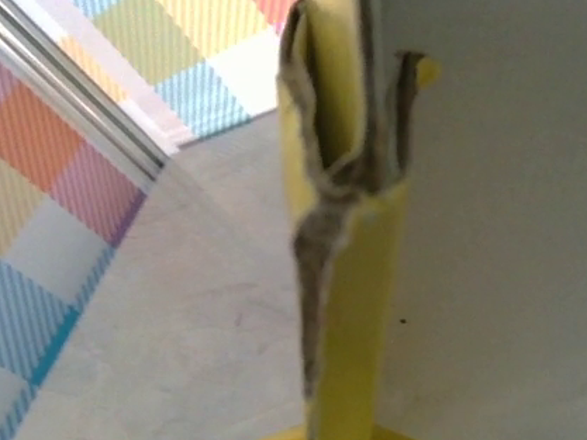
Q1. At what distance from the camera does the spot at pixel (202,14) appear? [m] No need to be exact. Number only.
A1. 0.54

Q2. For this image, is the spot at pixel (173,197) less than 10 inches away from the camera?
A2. Nope.

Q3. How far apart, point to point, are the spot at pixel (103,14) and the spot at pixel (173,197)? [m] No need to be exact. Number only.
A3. 0.19

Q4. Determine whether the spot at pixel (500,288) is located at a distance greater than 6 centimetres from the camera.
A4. Yep.

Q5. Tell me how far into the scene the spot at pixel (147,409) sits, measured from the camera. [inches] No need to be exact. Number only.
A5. 15

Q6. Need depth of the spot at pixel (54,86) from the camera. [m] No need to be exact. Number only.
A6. 0.63

